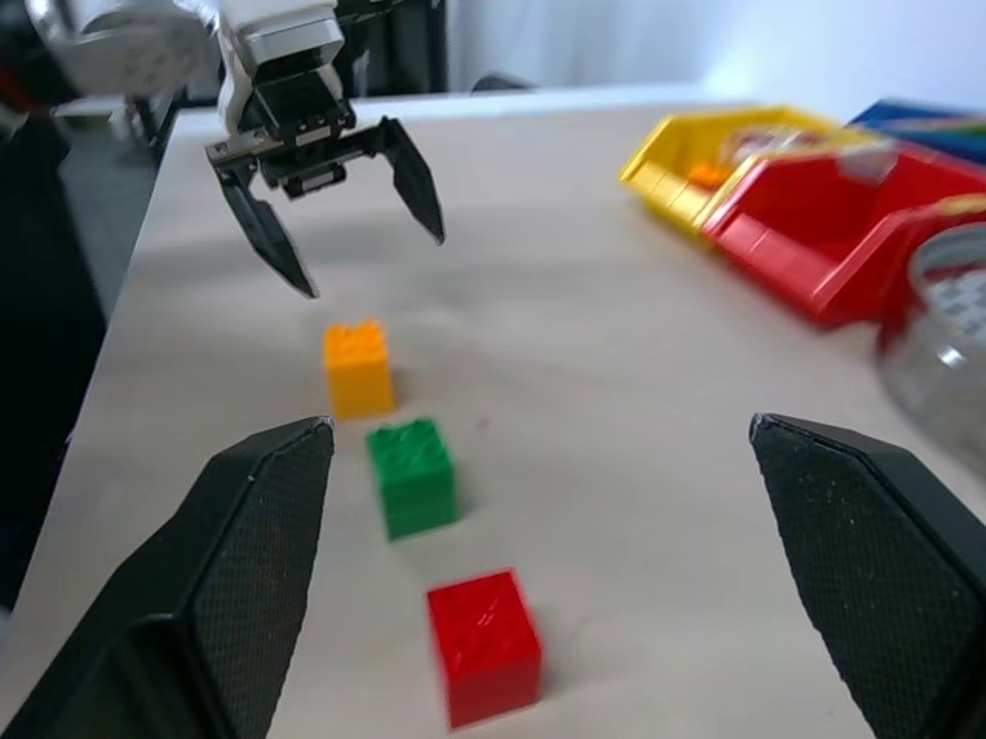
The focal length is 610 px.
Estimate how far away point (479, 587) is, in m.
0.194
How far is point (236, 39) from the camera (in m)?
0.271
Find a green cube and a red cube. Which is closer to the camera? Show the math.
Green cube: at (412, 476), depth ~ 23.3 cm
Red cube: at (486, 644), depth ~ 18.1 cm
Compare the depths: 18.1 < 23.3
Answer: red cube
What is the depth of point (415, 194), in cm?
35.2
